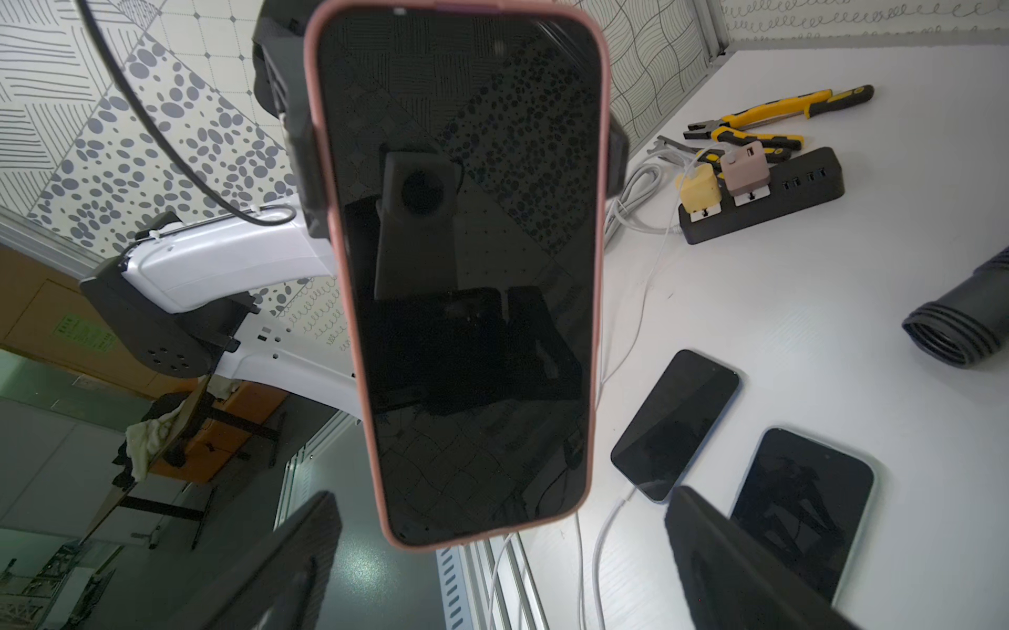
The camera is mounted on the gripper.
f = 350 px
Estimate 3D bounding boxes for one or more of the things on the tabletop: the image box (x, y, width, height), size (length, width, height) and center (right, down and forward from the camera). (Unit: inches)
black power strip: [678, 147, 167, 98]; [6.2, 1.7, 1.3]; [11.9, -4.8, 16.9] in

